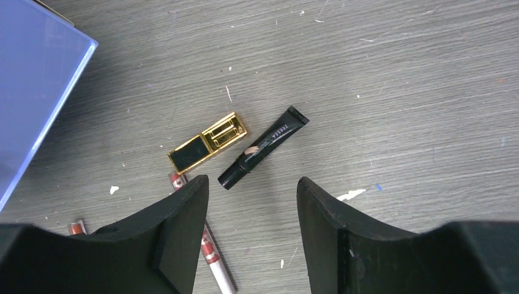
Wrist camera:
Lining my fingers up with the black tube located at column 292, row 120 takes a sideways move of 1.4 in right.
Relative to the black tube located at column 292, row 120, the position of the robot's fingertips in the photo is lower.
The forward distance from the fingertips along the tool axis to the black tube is 3.6 in.
